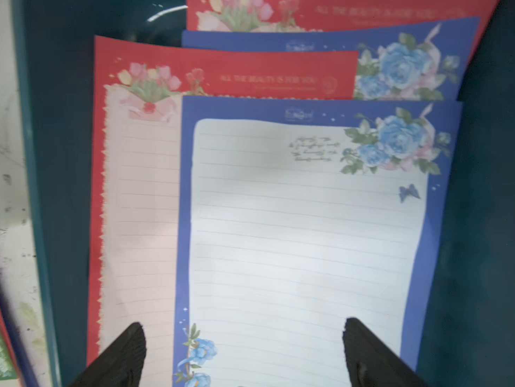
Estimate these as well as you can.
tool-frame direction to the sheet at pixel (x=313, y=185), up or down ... up
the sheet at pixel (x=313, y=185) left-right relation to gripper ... right
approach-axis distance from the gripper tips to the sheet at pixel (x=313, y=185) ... 8.0 cm
